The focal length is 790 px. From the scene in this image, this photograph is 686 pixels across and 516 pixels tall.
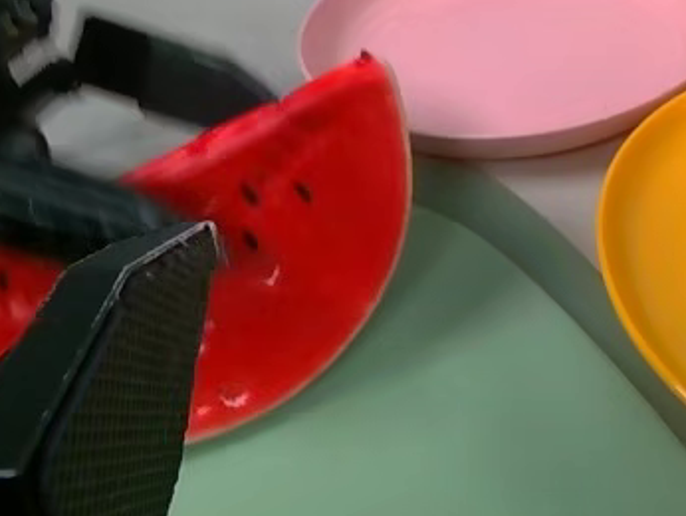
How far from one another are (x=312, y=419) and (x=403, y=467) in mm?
32

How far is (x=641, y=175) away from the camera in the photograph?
258 mm

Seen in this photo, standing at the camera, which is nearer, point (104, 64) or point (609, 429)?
point (609, 429)

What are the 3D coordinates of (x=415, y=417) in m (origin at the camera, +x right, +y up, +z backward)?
(0.021, -0.045, -0.225)

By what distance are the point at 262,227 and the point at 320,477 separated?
0.232 ft

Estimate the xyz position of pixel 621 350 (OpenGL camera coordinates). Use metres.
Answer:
(0.081, -0.027, -0.224)

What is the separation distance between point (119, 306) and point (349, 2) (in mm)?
345

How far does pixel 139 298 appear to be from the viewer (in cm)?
7.8

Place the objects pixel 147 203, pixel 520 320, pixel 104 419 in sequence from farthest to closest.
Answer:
pixel 520 320, pixel 147 203, pixel 104 419

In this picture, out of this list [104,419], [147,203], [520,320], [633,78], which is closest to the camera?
[104,419]

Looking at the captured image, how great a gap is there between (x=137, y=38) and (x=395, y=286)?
115 mm

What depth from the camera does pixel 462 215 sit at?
279 millimetres

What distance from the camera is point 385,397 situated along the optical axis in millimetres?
233

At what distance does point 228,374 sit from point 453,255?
0.088m

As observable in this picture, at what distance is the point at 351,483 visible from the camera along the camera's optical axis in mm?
217

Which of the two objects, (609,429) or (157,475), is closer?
(157,475)

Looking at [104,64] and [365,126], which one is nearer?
[365,126]

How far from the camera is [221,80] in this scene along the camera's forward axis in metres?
0.252

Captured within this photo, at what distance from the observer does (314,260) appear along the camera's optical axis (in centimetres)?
21.1

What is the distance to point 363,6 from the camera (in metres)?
0.396

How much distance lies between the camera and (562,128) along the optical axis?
0.909ft

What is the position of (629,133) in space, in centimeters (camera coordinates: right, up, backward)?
(11.0, 4.7, -29.0)

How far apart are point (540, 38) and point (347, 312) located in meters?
0.200
